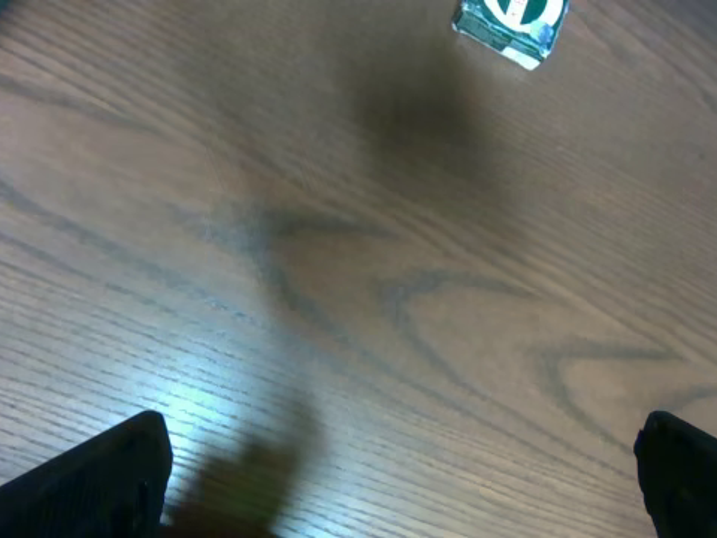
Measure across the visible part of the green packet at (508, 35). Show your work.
Actual size: about 5.6 cm
Edges: (466, 35), (557, 35)
Apparent size = 557 - 466 = 91 px
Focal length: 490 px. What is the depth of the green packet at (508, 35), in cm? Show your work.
Depth = focal length * actual size / apparent size = 490 * 5.6 / 91 = 30.2 cm
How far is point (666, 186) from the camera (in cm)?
34.2
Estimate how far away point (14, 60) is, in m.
0.245
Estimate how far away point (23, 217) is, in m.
0.241
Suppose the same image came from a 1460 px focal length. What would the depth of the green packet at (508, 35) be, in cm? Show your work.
Depth = focal length * actual size / apparent size = 1460 * 5.6 / 91 = 89.8 cm
